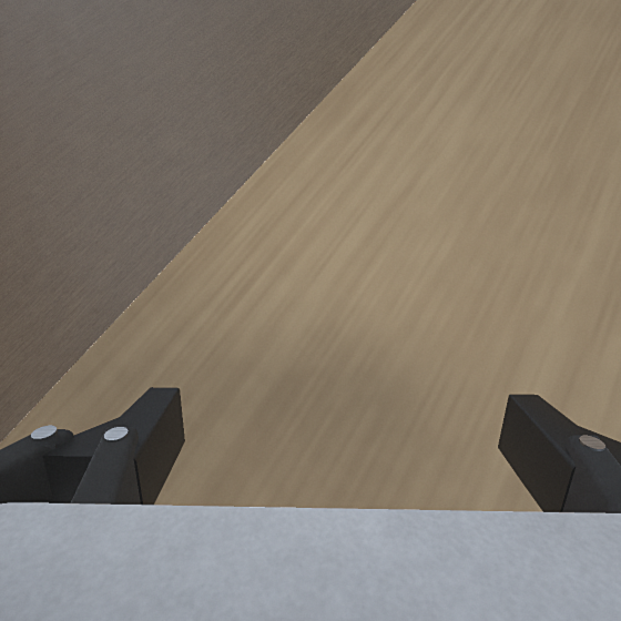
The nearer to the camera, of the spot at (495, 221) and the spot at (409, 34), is the spot at (495, 221).
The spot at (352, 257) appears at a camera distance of 19 cm.
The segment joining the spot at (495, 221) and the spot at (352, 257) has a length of 7 cm.
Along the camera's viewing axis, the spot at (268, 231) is 20 cm out.
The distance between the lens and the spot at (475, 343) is 16 cm.
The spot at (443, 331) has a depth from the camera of 16 cm.
